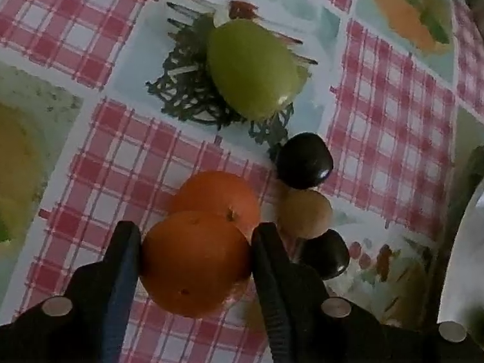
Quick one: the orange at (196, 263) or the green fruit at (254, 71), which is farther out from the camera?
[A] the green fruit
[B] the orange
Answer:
A
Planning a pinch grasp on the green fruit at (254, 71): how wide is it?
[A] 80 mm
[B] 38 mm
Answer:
B
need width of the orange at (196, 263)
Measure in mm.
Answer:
30 mm
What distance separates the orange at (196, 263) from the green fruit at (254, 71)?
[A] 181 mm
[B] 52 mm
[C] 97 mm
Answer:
C
